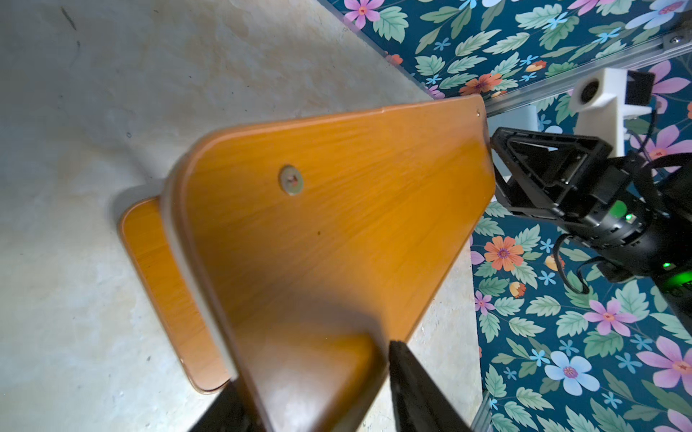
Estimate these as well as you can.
Tell which is farther away: the spot at <300, 388> or the spot at <157, 415>.

Looks like the spot at <157, 415>.

Which is the far one, the spot at <285, 265> or the spot at <467, 154>?

It would be the spot at <467, 154>.

What's the range from the camera to the spot at <448, 404>? A rough figure will do.

0.06m or so.

Measured from the camera, is the spot at <533, 15> farther than the top board located at <337, 224>? (Y/N)

Y

Where along the depth axis is the spot at <409, 32>, counting from the camera? A rough figure will do.

Roughly 0.41m.

I'd like to know the distance between the spot at <533, 15> and the top board located at <337, 224>. A rough figure will do.

Best guess: 0.56m.

